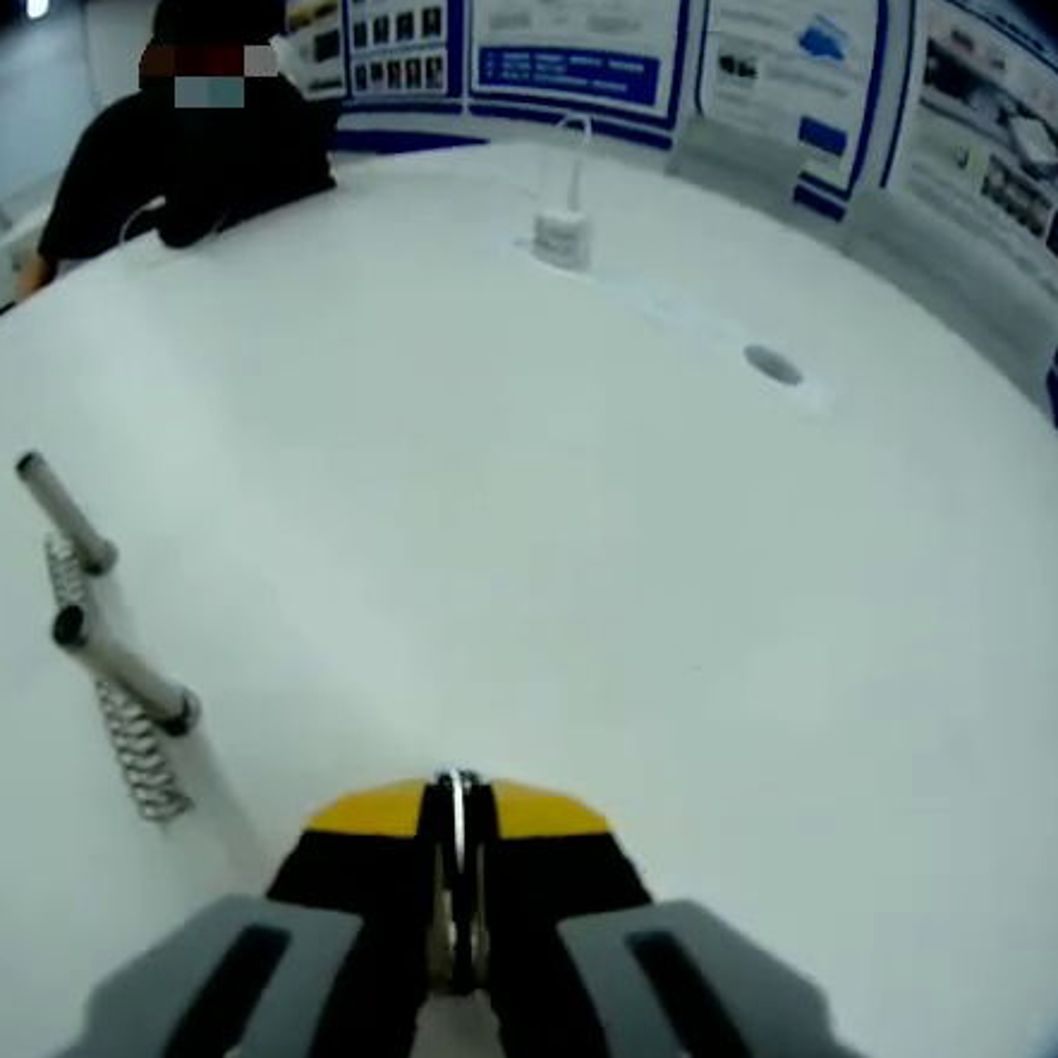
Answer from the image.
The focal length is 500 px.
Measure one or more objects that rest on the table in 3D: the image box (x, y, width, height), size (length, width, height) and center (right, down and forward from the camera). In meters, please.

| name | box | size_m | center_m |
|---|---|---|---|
| metal rod | [53, 606, 148, 129] | [0.013, 0.010, 0.058] | [-0.099, 0.039, 0.095] |

